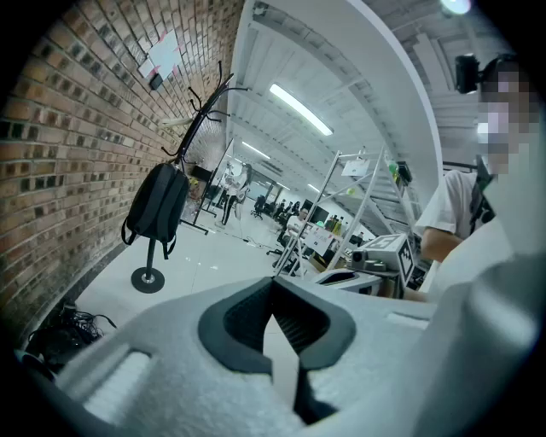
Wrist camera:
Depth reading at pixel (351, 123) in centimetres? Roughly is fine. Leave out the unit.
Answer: 173
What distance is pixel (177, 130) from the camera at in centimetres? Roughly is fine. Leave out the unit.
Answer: 103
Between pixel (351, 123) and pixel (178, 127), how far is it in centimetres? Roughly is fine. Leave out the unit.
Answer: 255
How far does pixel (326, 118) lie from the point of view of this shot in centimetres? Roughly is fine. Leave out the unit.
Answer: 194
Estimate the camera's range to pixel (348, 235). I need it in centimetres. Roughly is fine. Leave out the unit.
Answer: 98
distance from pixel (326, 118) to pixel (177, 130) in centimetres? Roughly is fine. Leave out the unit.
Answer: 239
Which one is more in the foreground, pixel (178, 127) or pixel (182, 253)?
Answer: pixel (178, 127)
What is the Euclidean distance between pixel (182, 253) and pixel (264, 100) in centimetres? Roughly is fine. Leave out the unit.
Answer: 314
